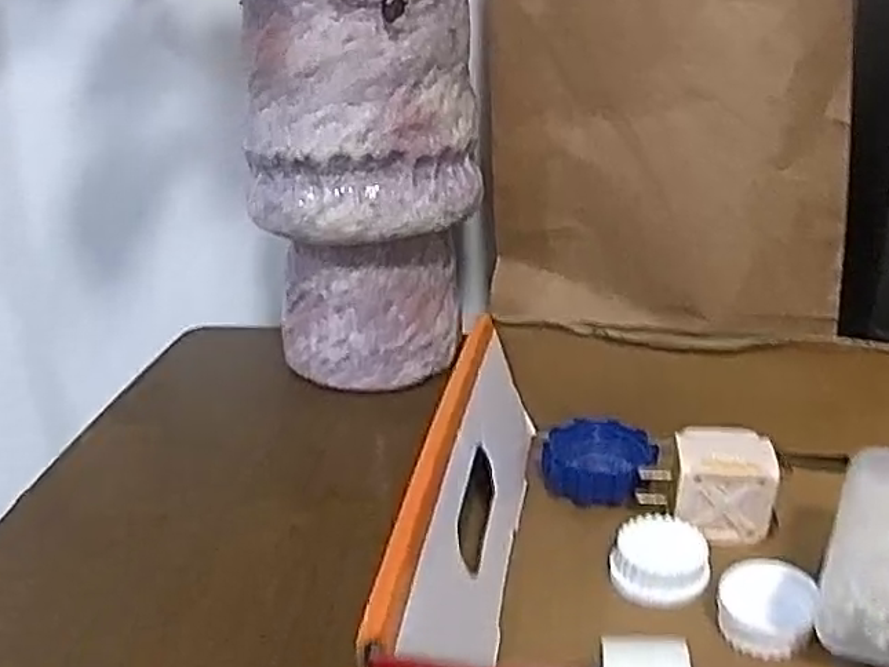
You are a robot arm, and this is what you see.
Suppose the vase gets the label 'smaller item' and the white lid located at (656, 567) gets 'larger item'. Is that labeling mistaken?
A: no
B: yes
B

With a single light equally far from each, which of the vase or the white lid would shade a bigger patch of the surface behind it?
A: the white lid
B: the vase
B

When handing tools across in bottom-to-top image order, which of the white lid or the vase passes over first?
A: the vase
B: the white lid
B

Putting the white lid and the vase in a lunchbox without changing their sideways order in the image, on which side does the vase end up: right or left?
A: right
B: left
B

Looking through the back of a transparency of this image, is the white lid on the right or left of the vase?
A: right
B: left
B

